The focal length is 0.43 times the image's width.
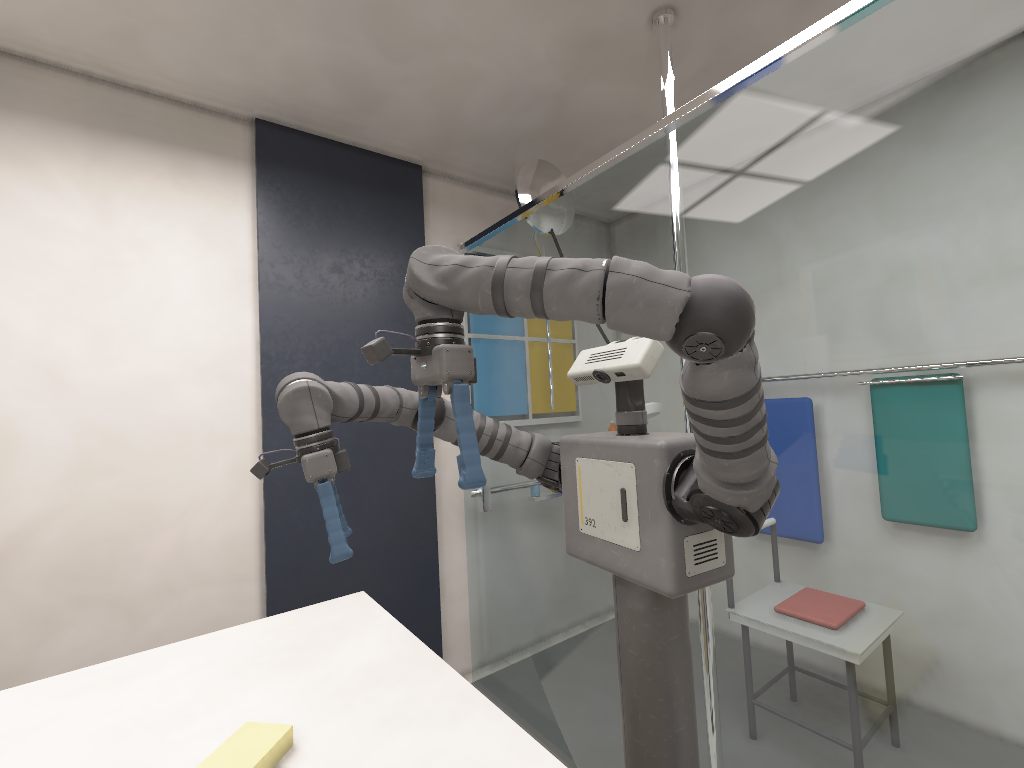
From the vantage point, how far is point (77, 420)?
161.0cm

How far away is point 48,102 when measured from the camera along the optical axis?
5.329 feet

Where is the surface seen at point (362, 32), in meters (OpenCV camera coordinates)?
(-0.504, -1.185, 1.566)

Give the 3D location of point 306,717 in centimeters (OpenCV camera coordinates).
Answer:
(-33.9, 55.0, 76.6)

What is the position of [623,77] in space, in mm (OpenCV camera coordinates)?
(444, -1219, 1848)

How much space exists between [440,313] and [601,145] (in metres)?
2.13

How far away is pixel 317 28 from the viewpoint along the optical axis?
1.54 m

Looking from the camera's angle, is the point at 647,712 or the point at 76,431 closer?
the point at 647,712

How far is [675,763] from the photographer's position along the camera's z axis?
0.88 meters

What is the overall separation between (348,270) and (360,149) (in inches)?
23.92

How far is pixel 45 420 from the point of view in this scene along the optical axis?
1563 mm

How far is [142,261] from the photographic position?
1.75m

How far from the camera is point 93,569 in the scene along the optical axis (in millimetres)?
1607

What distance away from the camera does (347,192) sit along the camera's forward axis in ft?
7.17

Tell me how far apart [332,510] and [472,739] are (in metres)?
0.40

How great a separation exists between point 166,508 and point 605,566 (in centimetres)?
168.7

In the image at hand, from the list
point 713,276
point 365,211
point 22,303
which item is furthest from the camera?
point 365,211

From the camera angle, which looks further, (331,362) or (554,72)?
(331,362)

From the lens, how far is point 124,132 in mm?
1743

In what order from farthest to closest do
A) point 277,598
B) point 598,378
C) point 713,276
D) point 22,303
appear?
point 277,598, point 22,303, point 598,378, point 713,276

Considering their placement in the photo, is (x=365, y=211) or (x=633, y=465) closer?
(x=633, y=465)

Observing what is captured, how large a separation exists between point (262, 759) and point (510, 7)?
6.436 ft

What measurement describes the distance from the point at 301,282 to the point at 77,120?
2.919ft
